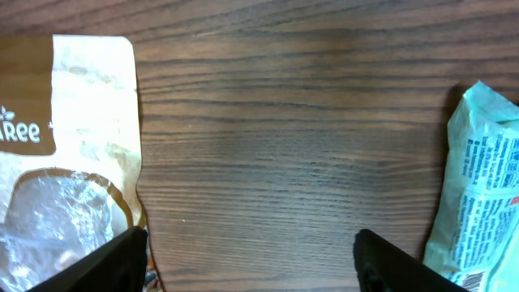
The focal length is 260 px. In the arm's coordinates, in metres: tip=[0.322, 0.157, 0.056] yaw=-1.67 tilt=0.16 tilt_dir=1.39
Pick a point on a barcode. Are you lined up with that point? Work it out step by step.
Barcode: pixel (476, 278)
Where the gripper would land: (275, 161)
Error right in the image ≈ 0.115 m
Error up in the image ≈ -0.056 m
Image right, in the arm's axes = (cos(yaw), sin(yaw)) = (cos(-1.67), sin(-1.67)) = (-0.099, -0.995)
Image up, in the arm's axes = (-sin(yaw), cos(yaw)) = (0.995, -0.099)
Move = error right × image right + error up × image up = 0.115 × (-0.099, -0.995) + (-0.056) × (0.995, -0.099) = (-0.067, -0.109) m
Goal = tip + move = (0.322, 0.157) + (-0.067, -0.109) = (0.255, 0.048) m
Length of the move = √((-0.067)² + (-0.109)²) = 0.128 m
Lined up (within 0.02 m)? 0.128 ≥ 0.02, so no
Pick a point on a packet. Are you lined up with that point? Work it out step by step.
Packet: pixel (70, 139)
Where the gripper would land: (275, 161)
Error right in the image ≈ -0.137 m
Error up in the image ≈ 0.003 m
Image right, in the arm's axes = (cos(yaw), sin(yaw)) = (cos(-1.67), sin(-1.67)) = (-0.099, -0.995)
Image up, in the arm's axes = (-sin(yaw), cos(yaw)) = (0.995, -0.099)
Move = error right × image right + error up × image up = -0.137 × (-0.099, -0.995) + 0.003 × (0.995, -0.099) = (0.017, 0.136) m
Goal = tip + move = (0.322, 0.157) + (0.017, 0.136) = (0.339, 0.293) m
Length of the move = √(0.017² + 0.136²) = 0.137 m
Lined up (within 0.02 m)? 0.137 ≥ 0.02, so no
